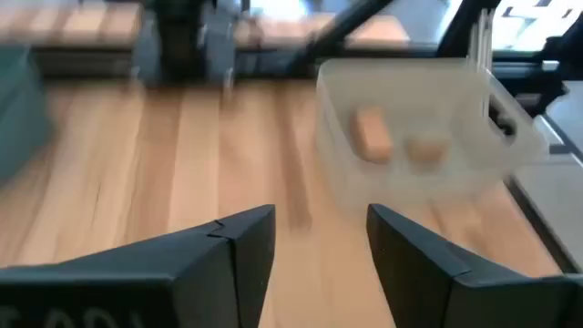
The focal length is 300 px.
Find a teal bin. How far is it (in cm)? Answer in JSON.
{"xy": [25, 122], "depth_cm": 26.4}
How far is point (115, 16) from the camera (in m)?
0.444
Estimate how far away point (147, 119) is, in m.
0.335
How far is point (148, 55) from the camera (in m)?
0.371
